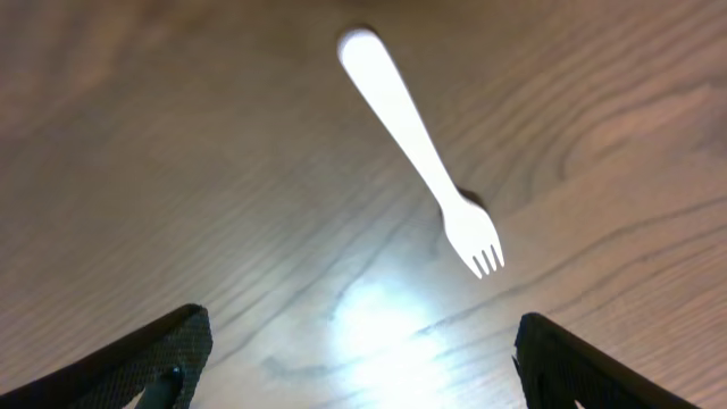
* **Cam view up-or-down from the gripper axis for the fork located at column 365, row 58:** up
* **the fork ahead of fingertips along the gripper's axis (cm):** 12.8
